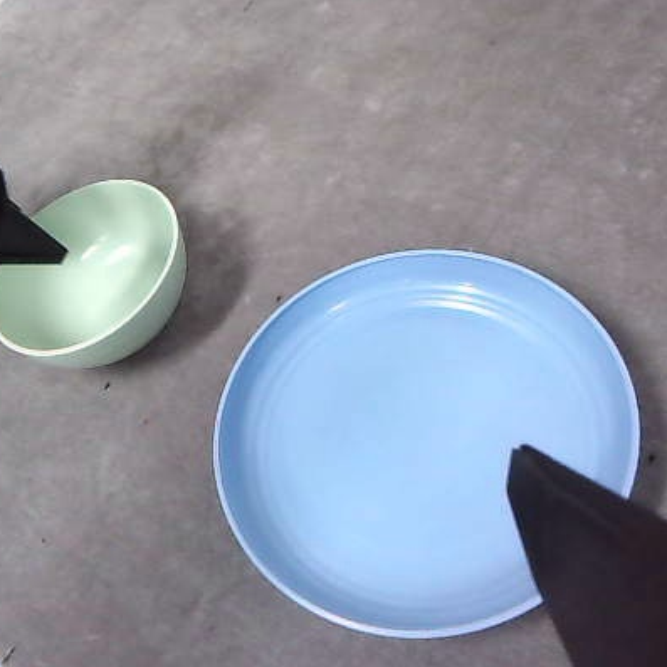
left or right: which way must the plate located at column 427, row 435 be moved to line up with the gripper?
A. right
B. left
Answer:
B. left
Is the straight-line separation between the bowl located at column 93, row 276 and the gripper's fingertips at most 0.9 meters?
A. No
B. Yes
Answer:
B. Yes
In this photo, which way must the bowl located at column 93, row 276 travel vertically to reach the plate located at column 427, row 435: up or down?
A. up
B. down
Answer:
B. down
